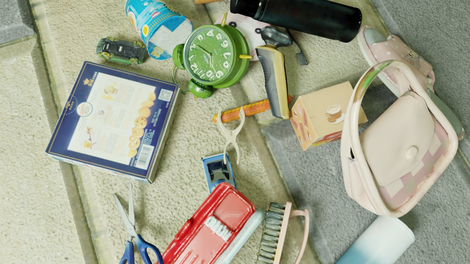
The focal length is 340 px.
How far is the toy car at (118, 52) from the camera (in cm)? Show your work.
Edges: (97, 46), (146, 54)
Real size ≈ 9.5 cm
Size in pixels = √((146 − 97)² + (54 − 46)²) = 50 px
Distance = focal length × real size / size in pixels = 340 × 9.5 / 50 = 64.6 cm
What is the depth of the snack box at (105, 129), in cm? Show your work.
Edges: (63, 107), (168, 134)
Real size ≈ 19.0 cm
Size in pixels = √((168 − 63)² + (134 − 107)²) = 108 px
Distance = focal length × real size / size in pixels = 340 × 19.0 / 108 = 59.8 cm
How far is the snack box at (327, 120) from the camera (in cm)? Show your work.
Edges: (293, 129), (360, 106)
Real size ≈ 12.4 cm
Size in pixels = √((360 − 293)² + (129 − 106)²) = 71 px
Distance = focal length × real size / size in pixels = 340 × 12.4 / 71 = 59.4 cm
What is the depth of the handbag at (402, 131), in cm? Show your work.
Edges: (397, 60), (397, 217)
Real size ≈ 24.6 cm
Size in pixels = 217 − 60 = 157 px
Distance = focal length × real size / size in pixels = 340 × 24.6 / 157 = 53.3 cm
